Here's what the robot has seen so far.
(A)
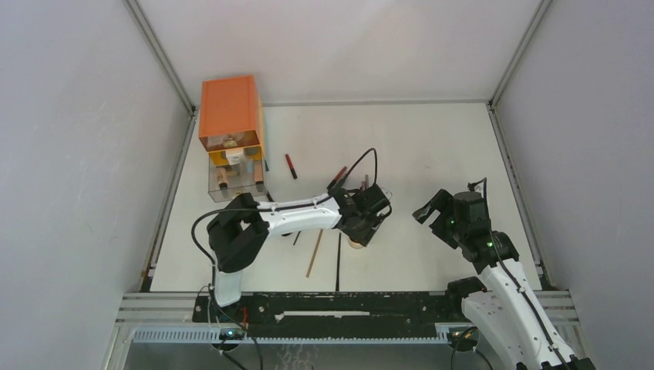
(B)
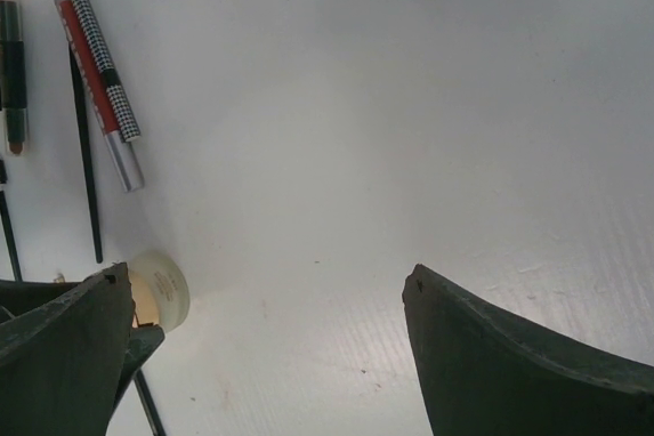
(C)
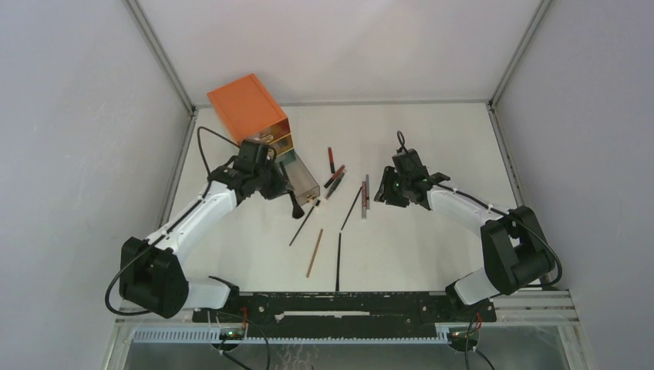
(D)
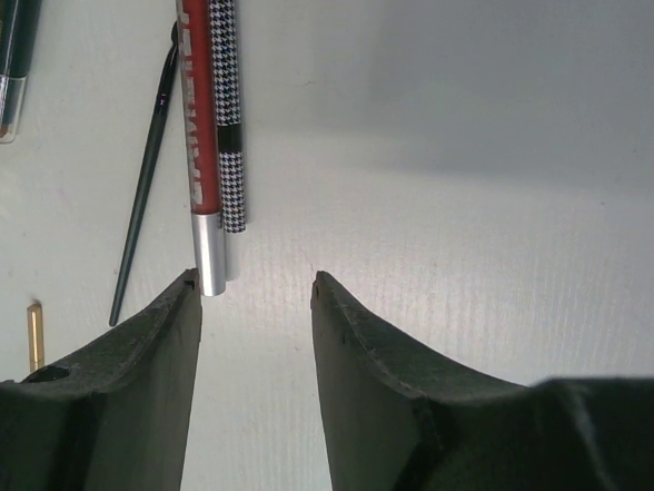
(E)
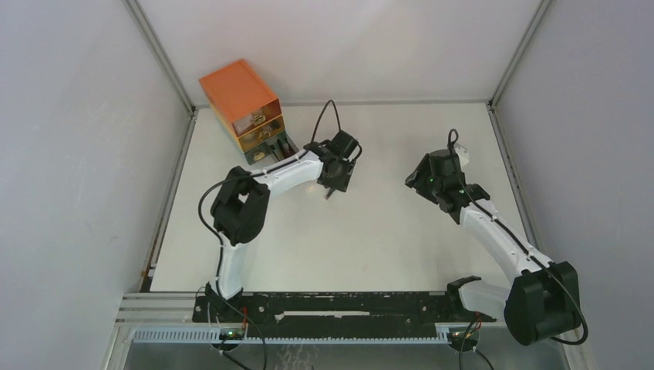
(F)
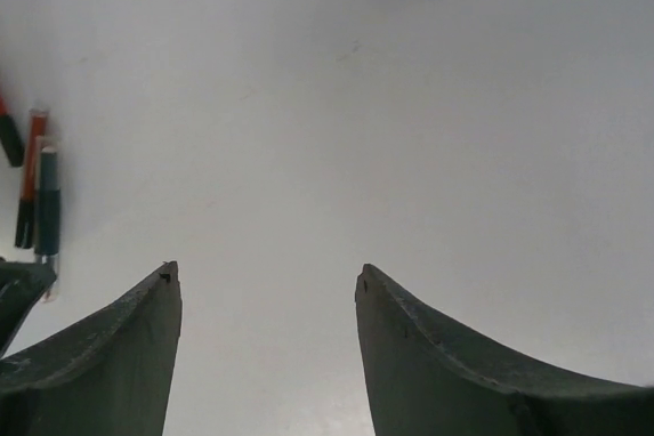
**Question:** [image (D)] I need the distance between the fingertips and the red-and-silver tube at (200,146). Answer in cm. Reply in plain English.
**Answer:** Straight-line range from the fingertips to the red-and-silver tube at (200,146): 6.8 cm.

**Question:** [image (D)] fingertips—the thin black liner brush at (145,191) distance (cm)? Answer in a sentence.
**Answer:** The straight-line distance between the gripper tips and the thin black liner brush at (145,191) is 9.6 cm.

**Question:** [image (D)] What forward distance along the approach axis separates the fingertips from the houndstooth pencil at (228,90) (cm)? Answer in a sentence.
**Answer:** The along-axis distance from the fingertips to the houndstooth pencil at (228,90) works out to 7.5 cm.

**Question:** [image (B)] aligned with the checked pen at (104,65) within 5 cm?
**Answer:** No

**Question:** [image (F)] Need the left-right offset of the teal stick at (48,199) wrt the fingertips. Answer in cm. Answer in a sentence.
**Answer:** The off-center distance of the teal stick at (48,199) from the gripper centerline is 15.7 cm to the left.

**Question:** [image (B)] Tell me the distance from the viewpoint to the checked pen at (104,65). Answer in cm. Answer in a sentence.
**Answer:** From where the picture was taken, the checked pen at (104,65) is about 30.8 cm away.

